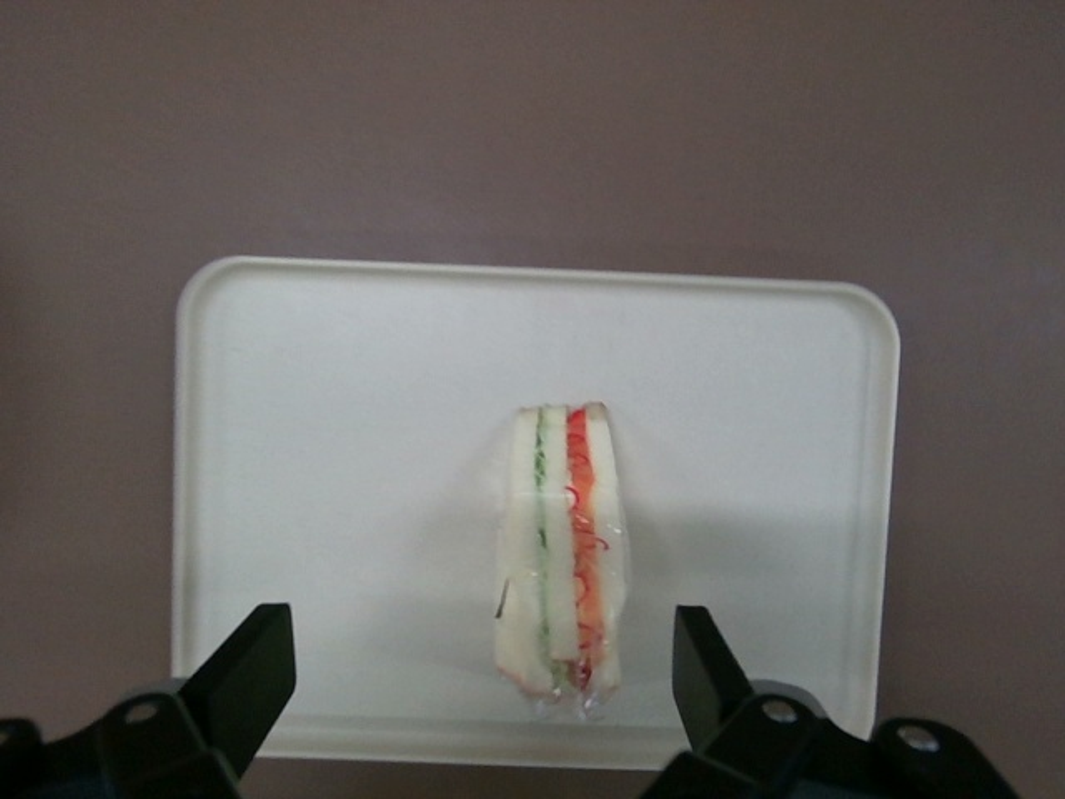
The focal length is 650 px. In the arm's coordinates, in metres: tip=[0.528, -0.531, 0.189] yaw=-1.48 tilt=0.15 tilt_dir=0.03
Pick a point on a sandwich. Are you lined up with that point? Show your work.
Sandwich: at (564, 550)
Spot straight below the gripper: (507, 515)
Offset right in the picture ≈ 0.025 m
Offset up in the picture ≈ -0.012 m
Picture right, in the arm's axes = (cos(yaw), sin(yaw)) = (cos(-1.48), sin(-1.48)) = (0.091, -0.996)
Picture up, in the arm's axes = (-sin(yaw), cos(yaw)) = (0.996, 0.091)
Move = offset right × picture right + offset up × picture up = 0.025 × (0.091, -0.996) + (-0.012) × (0.996, 0.091) = (-0.010, -0.026) m
Target = tip + move = (0.528, -0.531) + (-0.010, -0.026) = (0.518, -0.557) m
Length of the move = √((-0.010)² + (-0.026)²) = 0.028 m
Lined up (within 0.02 m)? 0.028 ≥ 0.02, so no
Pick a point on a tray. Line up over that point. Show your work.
Tray: at (333, 416)
Spot straight below the gripper: (507, 515)
Offset right in the picture ≈ -0.094 m
Offset up in the picture ≈ 0.047 m
Picture right, in the arm's axes = (cos(yaw), sin(yaw)) = (cos(-1.48), sin(-1.48)) = (0.091, -0.996)
Picture up, in the arm's axes = (-sin(yaw), cos(yaw)) = (0.996, 0.091)
Move = offset right × picture right + offset up × picture up = -0.094 × (0.091, -0.996) + 0.047 × (0.996, 0.091) = (0.038, 0.098) m
Target = tip + move = (0.528, -0.531) + (0.038, 0.098) = (0.566, -0.433) m
Length of the move = √(0.038² + 0.098²) = 0.105 m
Lined up already (within 0.02 m)? 0.105 ≥ 0.02, so no
